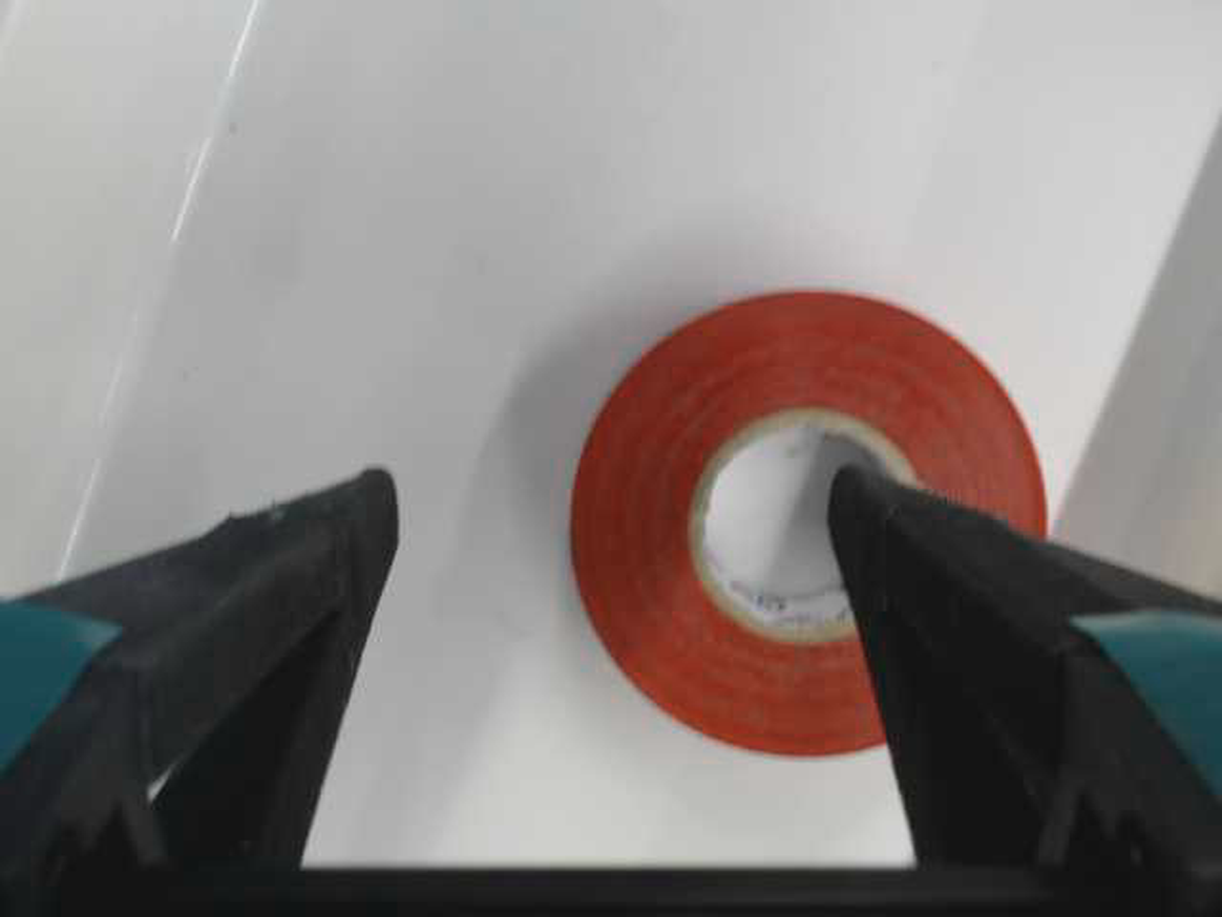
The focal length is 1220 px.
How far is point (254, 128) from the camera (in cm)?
20.3
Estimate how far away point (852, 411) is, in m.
0.185
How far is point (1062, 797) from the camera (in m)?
0.088
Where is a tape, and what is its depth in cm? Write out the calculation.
Pixel: (821, 381)
Opposite edges: (647, 694), (932, 328)
Size in pixels = sqrt((932 - 647)^2 + (694 - 328)^2) = 464 px
Real size: about 7.1 cm
Depth = focal length * real size / size in pixels = 1220 * 7.1 / 464 = 18.7 cm
